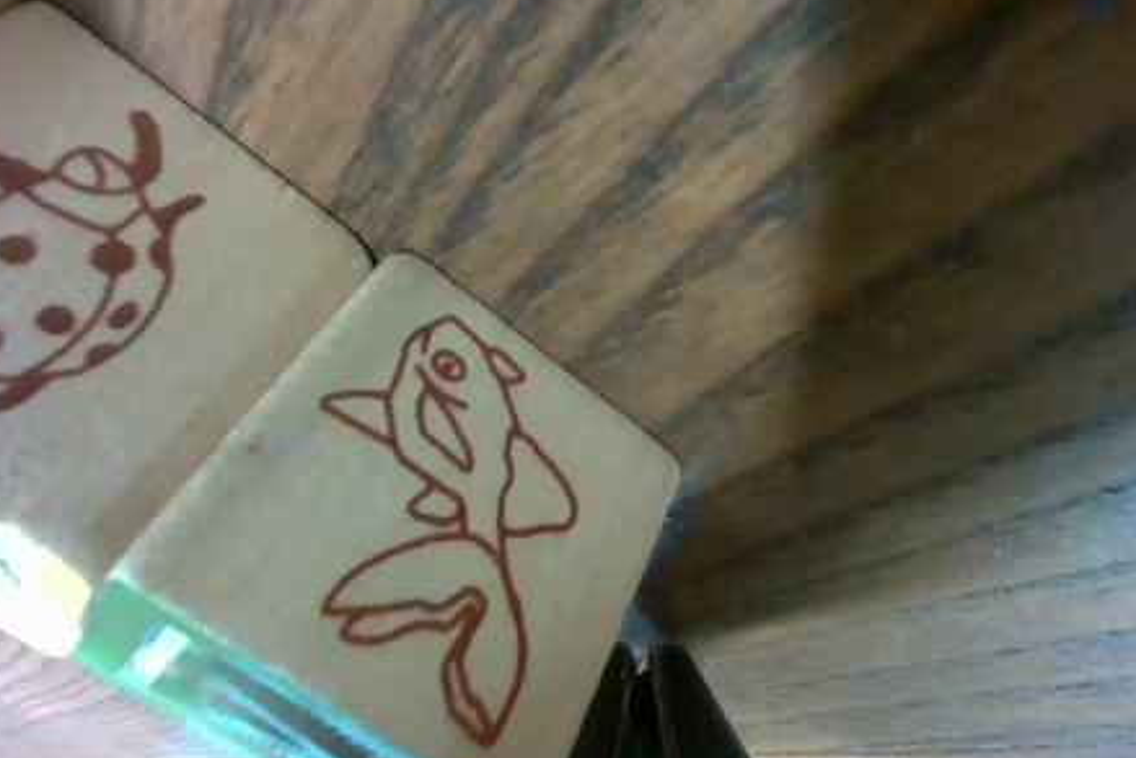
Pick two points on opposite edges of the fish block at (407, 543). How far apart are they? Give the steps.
Physical size ≈ 3.0 cm
Endpoints: (224, 447), (608, 649)
Size in pixels = √((608 - 224)² + (649 - 447)²) = 434 px
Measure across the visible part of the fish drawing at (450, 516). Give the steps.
Physical size ≈ 2.8 cm
Endpoints: (450, 316), (450, 720)
Size in pixels = 720 - 316 = 404 px
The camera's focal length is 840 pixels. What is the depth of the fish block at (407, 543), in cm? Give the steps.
Distance from the camera = focal length · physical size / size in pixels = 840 · 3.0 / 434 = 5.8 cm
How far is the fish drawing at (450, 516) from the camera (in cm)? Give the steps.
Distance from the camera = focal length · physical size / size in pixels = 840 · 2.8 / 404 = 5.8 cm
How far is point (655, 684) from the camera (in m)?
0.080
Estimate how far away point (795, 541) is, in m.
0.071
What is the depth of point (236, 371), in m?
0.057
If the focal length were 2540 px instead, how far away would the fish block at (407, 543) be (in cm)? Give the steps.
Distance from the camera = focal length · physical size / size in pixels = 2540 · 3.0 / 434 = 17.6 cm
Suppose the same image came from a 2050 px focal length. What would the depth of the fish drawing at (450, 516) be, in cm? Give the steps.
Distance from the camera = focal length · physical size / size in pixels = 2050 · 2.8 / 404 = 14.2 cm
